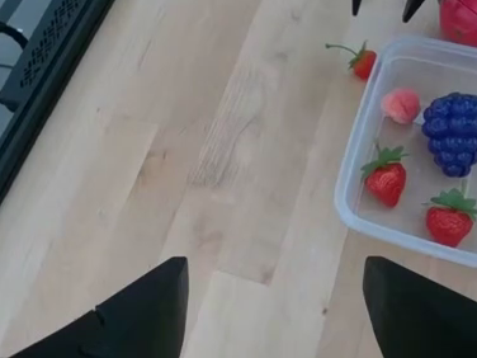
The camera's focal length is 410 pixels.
Determine if the end effector, advanced 410 mm along its pointing direction, would still be short of the small pink fruit.
1: Yes
2: No
-> 2
How much should the hand move in the plane perpendicular to the gripper's axis to point right at the small pink fruit?
1: left by 122 mm, then up by 20 mm
2: right by 122 mm, then up by 20 mm
-> 2
